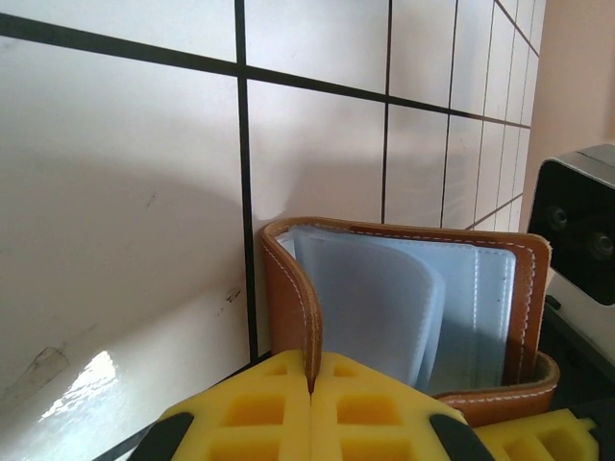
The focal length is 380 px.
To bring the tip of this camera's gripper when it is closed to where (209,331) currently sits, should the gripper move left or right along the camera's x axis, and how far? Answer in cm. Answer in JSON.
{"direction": "left", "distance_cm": 3.2}

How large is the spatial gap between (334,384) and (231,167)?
0.237 feet

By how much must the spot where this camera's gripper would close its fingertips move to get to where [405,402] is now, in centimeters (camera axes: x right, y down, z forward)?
(1.6, -0.4, -2.7)

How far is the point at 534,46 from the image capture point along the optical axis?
512 millimetres

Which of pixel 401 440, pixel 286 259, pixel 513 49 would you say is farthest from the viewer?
pixel 513 49

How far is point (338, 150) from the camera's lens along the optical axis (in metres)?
0.163

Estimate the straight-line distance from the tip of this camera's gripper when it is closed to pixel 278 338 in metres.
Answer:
0.039

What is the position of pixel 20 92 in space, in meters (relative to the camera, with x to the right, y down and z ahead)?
(-0.055, -0.027, 0.073)

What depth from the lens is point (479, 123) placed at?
0.341 m

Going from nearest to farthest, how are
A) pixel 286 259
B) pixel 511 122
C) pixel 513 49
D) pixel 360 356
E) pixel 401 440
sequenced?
pixel 401 440 < pixel 286 259 < pixel 360 356 < pixel 513 49 < pixel 511 122

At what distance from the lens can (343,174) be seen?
0.169 m

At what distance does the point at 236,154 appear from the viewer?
0.389 feet

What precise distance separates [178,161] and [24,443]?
0.073m

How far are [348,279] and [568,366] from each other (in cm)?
8.7

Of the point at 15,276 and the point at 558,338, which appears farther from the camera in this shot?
the point at 558,338

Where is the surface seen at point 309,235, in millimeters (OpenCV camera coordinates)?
(1, 1, 133)

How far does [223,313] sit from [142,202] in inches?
1.80

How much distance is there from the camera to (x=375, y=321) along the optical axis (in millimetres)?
126

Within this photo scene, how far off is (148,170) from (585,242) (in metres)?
0.143

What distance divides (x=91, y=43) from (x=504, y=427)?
14.4 cm

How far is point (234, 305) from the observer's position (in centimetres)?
12.6

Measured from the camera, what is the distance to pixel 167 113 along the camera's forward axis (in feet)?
0.321

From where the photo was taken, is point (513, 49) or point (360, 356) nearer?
point (360, 356)

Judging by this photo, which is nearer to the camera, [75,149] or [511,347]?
[75,149]

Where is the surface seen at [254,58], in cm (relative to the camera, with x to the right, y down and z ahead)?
(-1.6, -5.5, 11.9)

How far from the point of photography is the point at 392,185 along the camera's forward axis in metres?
0.211

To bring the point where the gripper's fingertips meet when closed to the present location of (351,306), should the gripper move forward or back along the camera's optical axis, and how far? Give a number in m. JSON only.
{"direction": "forward", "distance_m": 0.037}
